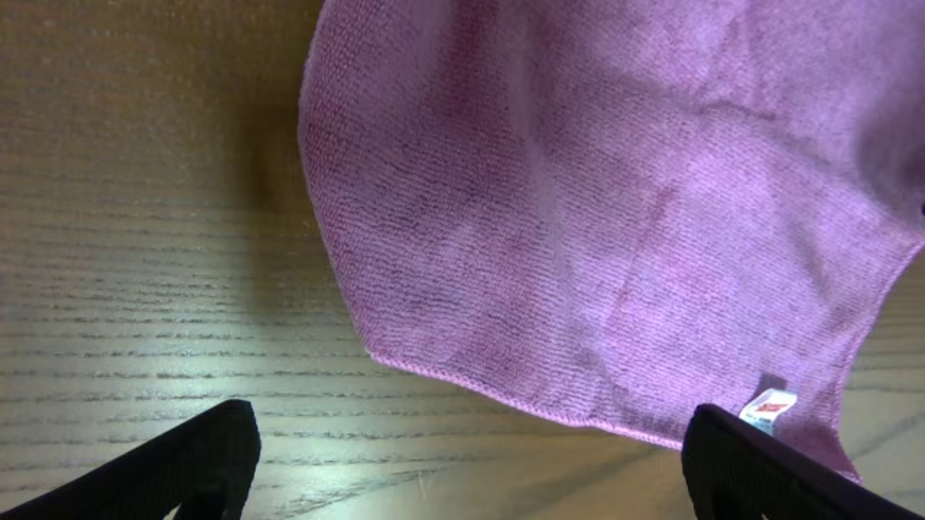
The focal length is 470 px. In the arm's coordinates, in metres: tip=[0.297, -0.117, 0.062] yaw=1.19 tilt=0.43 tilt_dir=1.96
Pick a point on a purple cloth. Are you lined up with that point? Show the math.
Purple cloth: at (614, 174)
Where the gripper would land: (399, 329)
Error right in the picture ~ 0.082 m
Error up in the picture ~ 0.052 m
Picture right, in the arm's axes = (cos(yaw), sin(yaw)) = (cos(1.19), sin(1.19)) = (0.372, 0.928)
Picture up, in the arm's axes = (-sin(yaw), cos(yaw)) = (-0.928, 0.372)
Move = error right * picture right + error up * picture up = 0.082 * (0.372, 0.928) + 0.052 * (-0.928, 0.372) = (-0.018, 0.095) m
New position = tip + move = (0.297, -0.117) + (-0.018, 0.095) = (0.279, -0.022) m
Length of the move = sqrt((-0.018)**2 + 0.095**2) = 0.097 m
Lined up (within 0.02 m)? 0.097 >= 0.02, so no
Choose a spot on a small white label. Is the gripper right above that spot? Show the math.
Small white label: at (772, 403)
Where the gripper would land: (399, 329)
Error right in the picture ~ 0.172 m
Error up in the picture ~ -0.051 m
Picture right, in the arm's axes = (cos(yaw), sin(yaw)) = (cos(1.19), sin(1.19)) = (0.372, 0.928)
Picture up, in the arm's axes = (-sin(yaw), cos(yaw)) = (-0.928, 0.372)
Move = error right * picture right + error up * picture up = 0.172 * (0.372, 0.928) + (-0.051) * (-0.928, 0.372) = (0.111, 0.141) m
New position = tip + move = (0.297, -0.117) + (0.111, 0.141) = (0.408, 0.024) m
Length of the move = sqrt(0.111**2 + 0.141**2) = 0.179 m
Lined up (within 0.02 m)? 0.179 >= 0.02, so no
